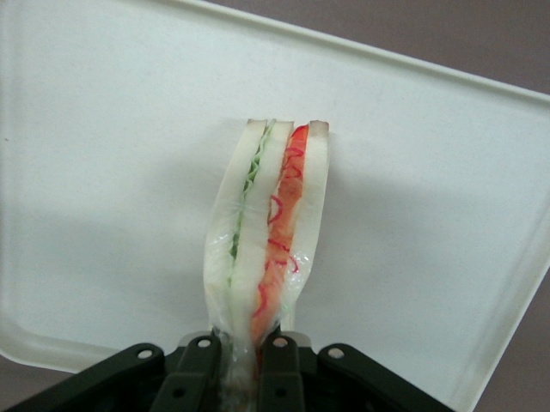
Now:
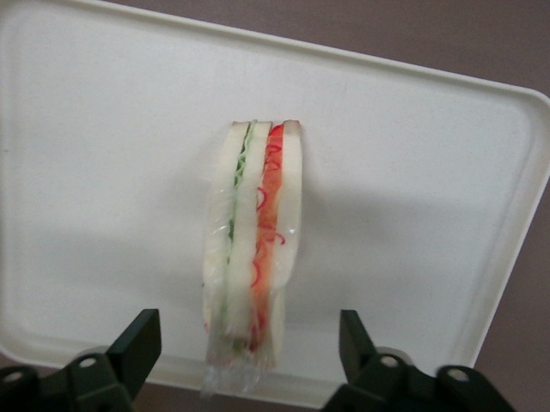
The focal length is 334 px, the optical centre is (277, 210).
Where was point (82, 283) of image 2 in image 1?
[85, 284]
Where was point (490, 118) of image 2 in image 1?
[531, 132]
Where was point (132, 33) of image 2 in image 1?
[152, 16]
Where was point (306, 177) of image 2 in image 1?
[331, 184]
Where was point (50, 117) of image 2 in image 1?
[56, 105]
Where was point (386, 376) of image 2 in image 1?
on the gripper
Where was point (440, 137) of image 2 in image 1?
[476, 149]
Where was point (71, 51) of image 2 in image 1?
[83, 32]
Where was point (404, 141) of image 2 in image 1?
[438, 151]
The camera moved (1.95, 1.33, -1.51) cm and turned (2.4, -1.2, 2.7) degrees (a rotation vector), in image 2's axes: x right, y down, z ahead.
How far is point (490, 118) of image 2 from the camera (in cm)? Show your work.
In image 1: (531, 132)
Lens distortion: small
With the camera's turn undone = (531, 132) rotated by (-2.4, 1.2, -2.7) degrees = (536, 133)
Disparity in x = 536 − 490 = 46 px
Pixels from centre = 536 − 277 = 259 px
Depth = (focal length × move right − pixels from centre × move ahead) / disparity = (334 × 1.95 − 259 × (-1.51)) / 46 = (651.3 − (-391.09)) / 46 = 1042.39 / 46 = 22.7 cm
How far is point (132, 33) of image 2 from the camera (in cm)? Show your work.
In image 1: (152, 16)
Lens distortion: small
With the camera's turn undone = (152, 16) rotated by (-2.4, 1.2, -2.7) degrees = (154, 41)
Disparity in x = 154 − 132 = 22 px
Pixels from centre = 154 − 277 = -123 px
Depth = (focal length × move right − pixels from centre × move ahead) / disparity = (334 × 1.95 − (-123) × (-1.51)) / 22 = (651.3 − 185.73) / 22 = 465.57 / 22 = 21.2 cm
